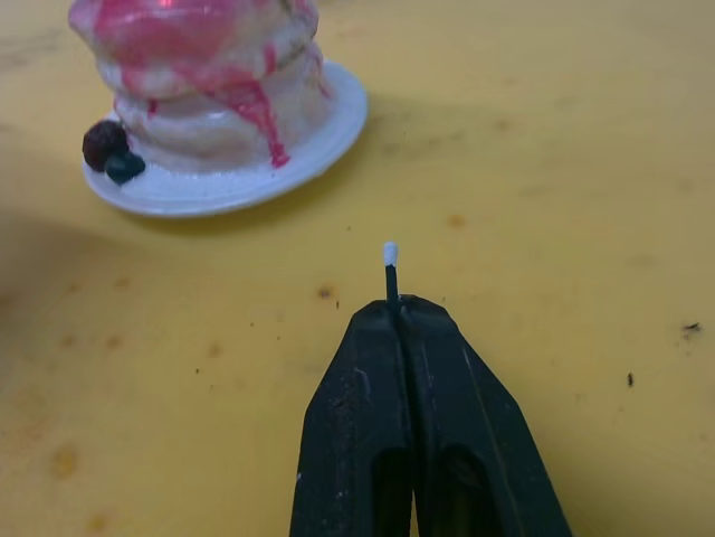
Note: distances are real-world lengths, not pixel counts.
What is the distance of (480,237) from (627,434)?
68 mm

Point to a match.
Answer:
[390, 270]

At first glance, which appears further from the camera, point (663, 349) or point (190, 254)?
point (190, 254)

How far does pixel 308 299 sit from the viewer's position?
13.4 cm

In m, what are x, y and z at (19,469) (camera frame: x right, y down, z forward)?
(-0.087, 0.052, 0.110)

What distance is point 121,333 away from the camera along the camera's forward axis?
0.440 ft

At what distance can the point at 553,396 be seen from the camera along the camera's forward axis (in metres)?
0.105

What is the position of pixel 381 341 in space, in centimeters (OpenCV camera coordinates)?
(0.4, 1.3, 7.6)

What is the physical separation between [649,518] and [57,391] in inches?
5.94

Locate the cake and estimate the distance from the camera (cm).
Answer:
[207,84], 14.1 cm

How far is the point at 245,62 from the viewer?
140 mm

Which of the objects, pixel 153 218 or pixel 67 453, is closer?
pixel 67 453

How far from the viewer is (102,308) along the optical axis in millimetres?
142

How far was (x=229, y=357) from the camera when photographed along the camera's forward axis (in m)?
0.124

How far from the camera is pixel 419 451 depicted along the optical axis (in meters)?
0.063

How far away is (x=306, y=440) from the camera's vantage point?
0.063 meters

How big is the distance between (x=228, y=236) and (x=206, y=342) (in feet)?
0.147

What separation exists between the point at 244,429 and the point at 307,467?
0.186ft

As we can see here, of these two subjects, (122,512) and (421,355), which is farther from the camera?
(122,512)
